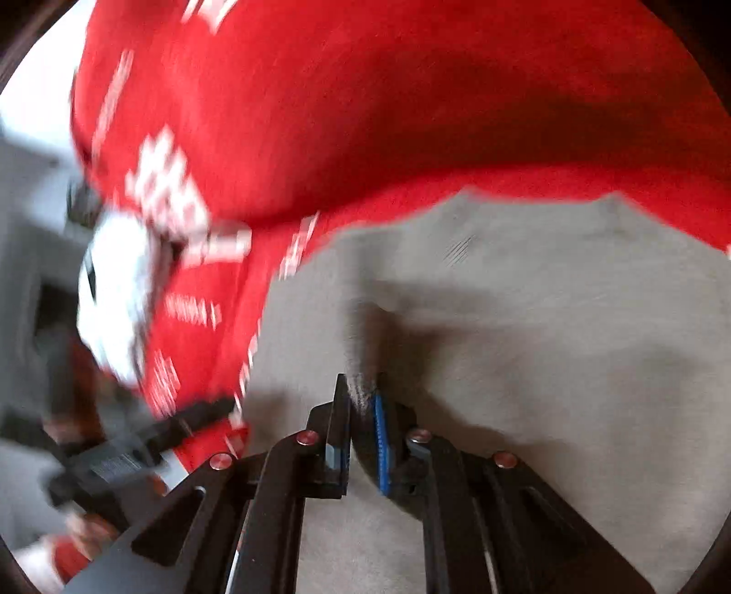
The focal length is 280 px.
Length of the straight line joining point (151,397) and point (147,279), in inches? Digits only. 12.0
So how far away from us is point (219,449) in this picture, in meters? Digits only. 0.288
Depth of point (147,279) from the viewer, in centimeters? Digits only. 58.5
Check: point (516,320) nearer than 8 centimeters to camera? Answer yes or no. No.
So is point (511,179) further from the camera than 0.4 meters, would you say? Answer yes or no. No.
